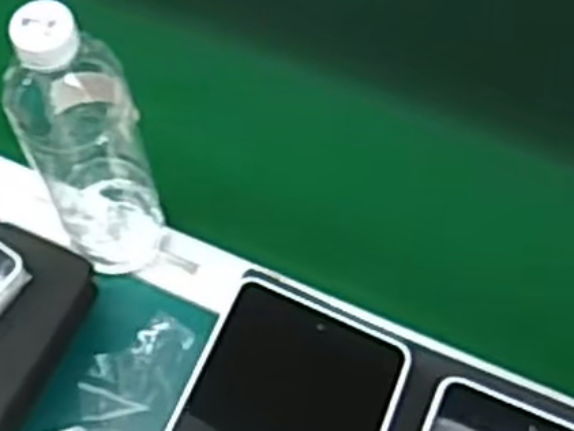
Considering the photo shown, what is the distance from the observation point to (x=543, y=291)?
1105 mm

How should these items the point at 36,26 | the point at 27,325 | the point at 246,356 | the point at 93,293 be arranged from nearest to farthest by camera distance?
1. the point at 36,26
2. the point at 27,325
3. the point at 93,293
4. the point at 246,356

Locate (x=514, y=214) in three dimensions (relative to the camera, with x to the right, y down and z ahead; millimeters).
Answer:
(256, -1, 1144)

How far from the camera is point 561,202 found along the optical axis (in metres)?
1.093

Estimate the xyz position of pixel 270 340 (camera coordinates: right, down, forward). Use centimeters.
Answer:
(-1.3, 9.6, 77.4)

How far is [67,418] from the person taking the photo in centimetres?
62.6

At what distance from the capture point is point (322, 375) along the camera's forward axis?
0.770 meters

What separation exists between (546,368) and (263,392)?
446 millimetres

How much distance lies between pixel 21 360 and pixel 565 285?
26.95 inches

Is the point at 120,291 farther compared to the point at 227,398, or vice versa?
the point at 227,398

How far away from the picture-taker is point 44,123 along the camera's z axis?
0.565m

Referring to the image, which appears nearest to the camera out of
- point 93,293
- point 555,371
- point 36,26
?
point 36,26

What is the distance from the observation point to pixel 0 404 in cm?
54.8

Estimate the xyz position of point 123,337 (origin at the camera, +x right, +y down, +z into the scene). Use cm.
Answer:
(-10.6, 7.9, 64.5)

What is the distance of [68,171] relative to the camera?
62.2 centimetres

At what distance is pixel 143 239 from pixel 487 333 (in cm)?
62.6

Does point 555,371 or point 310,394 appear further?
point 555,371

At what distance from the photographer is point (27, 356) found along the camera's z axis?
1.836 feet

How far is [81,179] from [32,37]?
174mm

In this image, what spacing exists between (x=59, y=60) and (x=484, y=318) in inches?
32.10

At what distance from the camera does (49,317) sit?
57.5cm

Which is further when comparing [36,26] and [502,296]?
[502,296]

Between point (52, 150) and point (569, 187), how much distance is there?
671mm
